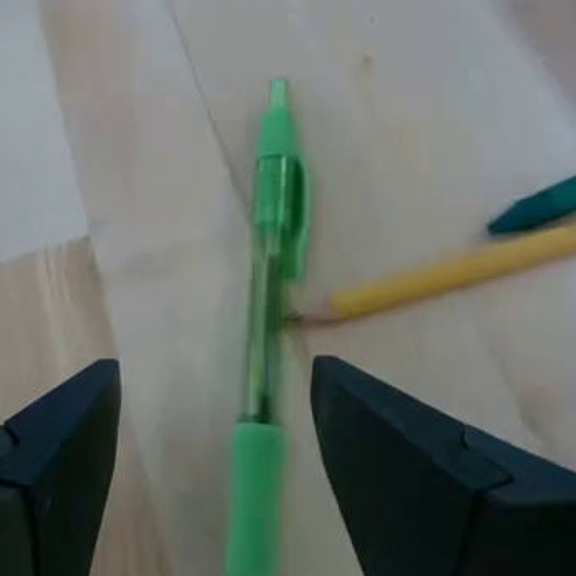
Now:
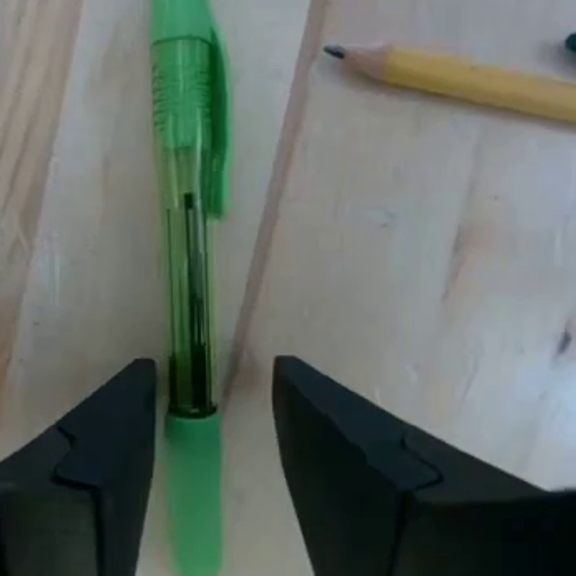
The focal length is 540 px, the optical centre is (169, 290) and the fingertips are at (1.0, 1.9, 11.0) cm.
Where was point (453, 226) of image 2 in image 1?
[512, 403]
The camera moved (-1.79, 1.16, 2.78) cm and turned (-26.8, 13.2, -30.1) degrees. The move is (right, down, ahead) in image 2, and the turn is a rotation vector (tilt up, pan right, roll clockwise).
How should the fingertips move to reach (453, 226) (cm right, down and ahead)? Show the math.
In image 1: (512, 403)
Lens distortion: small
With the camera's turn undone = (512, 403) rotated by (26.8, -13.2, 30.1) degrees = (324, 265)
Parallax in x = 324 - 453 = -129 px
Pixels from centre = 324 - 169 = 155 px
Depth = (focal length * move right - pixels from centre * move ahead) / parallax = (540 * (-1.79) - 155 * 2.78) / (-129) = (-966.6 - 430.9) / (-129) = -1397.5 / (-129) = 10.8 cm
Right of the camera = (x - centre x) * depth / focal length = (453 - 169) * 10.8 / 540 = 5.7 cm
Down from the camera = (y - centre y) * depth / focal length = (226 - 290) * 10.8 / 540 = -1.3 cm
Offset = (right, down, depth) - fingertips = (5.7, -1.3, 10.8) - (1.0, 1.9, 11.0) = (4.7, -3.2, -0.2) cm
Would the fingertips close on that exact spot? no
